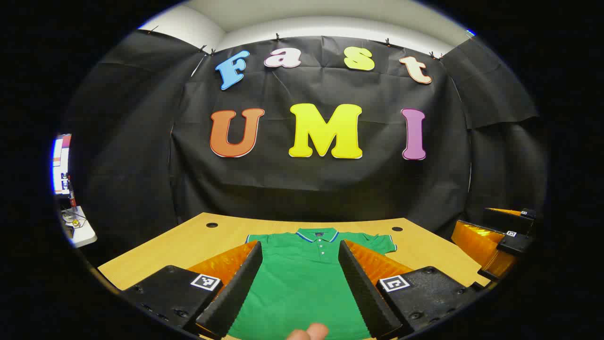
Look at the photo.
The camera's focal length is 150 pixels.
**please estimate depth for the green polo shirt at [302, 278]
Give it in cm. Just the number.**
28.7

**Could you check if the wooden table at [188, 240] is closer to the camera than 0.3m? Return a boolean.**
false

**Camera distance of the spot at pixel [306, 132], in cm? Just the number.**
69.0

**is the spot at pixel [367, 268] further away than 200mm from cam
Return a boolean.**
false

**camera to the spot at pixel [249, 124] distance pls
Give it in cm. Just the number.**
72.6

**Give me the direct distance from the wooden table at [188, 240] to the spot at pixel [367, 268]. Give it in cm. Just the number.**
58.0

